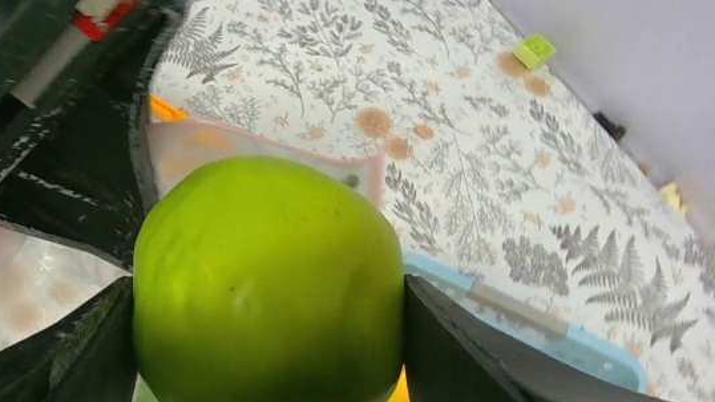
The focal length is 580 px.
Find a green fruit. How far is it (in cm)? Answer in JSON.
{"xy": [266, 293], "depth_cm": 11.3}
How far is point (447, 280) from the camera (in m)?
0.46
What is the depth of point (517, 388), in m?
0.08
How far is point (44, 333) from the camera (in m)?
0.10
